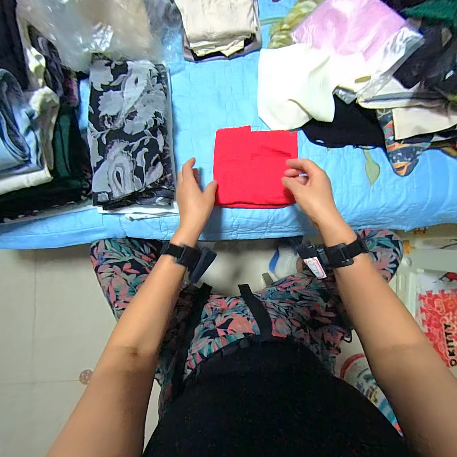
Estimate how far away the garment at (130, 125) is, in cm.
42.2
